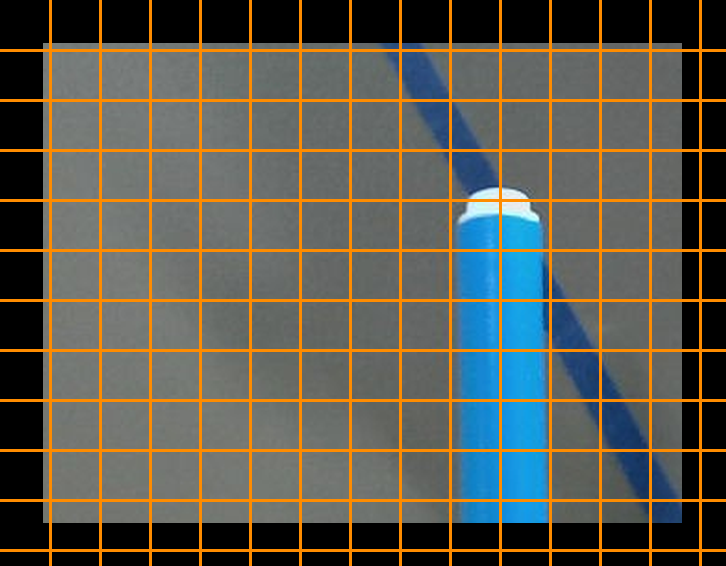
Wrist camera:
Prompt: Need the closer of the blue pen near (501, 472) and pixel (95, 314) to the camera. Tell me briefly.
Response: Should be the blue pen near (501, 472).

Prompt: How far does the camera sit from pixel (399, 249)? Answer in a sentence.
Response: Pixel (399, 249) sits about 256 millimeters away.

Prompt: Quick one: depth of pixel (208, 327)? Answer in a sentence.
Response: That's 264 millimeters.

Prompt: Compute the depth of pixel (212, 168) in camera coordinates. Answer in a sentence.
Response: I'd say 267 millimeters.

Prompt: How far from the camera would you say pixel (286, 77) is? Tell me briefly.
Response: About 265 millimeters.

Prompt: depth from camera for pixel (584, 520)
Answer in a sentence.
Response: I'd estimate 243 millimeters.

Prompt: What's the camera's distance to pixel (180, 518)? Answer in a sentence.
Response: I'd say 262 millimeters.

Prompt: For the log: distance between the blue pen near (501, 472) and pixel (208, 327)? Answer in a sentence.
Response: My estimate is 143 millimeters.

